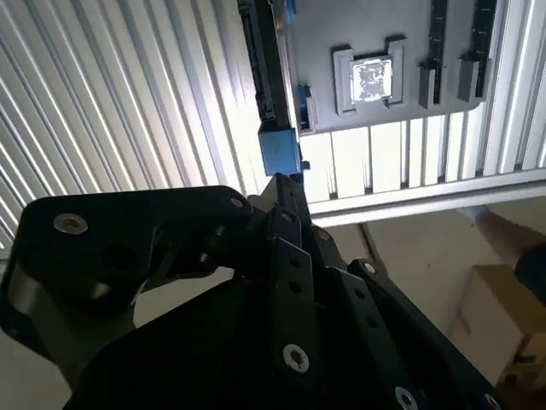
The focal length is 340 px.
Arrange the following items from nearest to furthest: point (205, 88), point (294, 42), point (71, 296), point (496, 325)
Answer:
point (71, 296) < point (294, 42) < point (205, 88) < point (496, 325)

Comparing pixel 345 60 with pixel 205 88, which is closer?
pixel 345 60

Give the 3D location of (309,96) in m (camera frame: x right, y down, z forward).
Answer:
(0.033, -0.097, 0.303)

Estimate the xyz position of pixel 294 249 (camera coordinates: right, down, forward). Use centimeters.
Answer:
(0.6, 1.3, 9.8)

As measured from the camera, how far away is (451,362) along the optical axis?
0.082 metres

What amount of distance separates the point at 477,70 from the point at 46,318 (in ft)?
1.090

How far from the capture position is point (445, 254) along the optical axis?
46.29 inches

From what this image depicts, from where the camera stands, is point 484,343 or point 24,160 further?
point 484,343

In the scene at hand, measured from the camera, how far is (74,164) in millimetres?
365

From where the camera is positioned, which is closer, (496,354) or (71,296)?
(71,296)

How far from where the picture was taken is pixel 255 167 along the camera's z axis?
36.2 cm

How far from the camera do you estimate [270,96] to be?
175 millimetres

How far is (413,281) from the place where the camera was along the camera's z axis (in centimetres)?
122.7

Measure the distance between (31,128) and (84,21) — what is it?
12.8 cm

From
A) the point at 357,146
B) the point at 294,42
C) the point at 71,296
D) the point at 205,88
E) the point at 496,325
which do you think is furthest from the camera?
the point at 496,325

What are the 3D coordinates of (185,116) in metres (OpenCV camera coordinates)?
(-0.086, -0.087, 0.334)

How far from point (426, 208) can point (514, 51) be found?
168mm

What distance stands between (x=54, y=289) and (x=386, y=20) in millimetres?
309

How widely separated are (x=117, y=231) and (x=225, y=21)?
0.889 ft

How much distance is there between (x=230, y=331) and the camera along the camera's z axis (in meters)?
0.072

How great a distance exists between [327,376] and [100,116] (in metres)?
0.348

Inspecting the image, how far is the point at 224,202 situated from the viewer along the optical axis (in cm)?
10.6

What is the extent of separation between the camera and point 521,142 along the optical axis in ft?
1.134
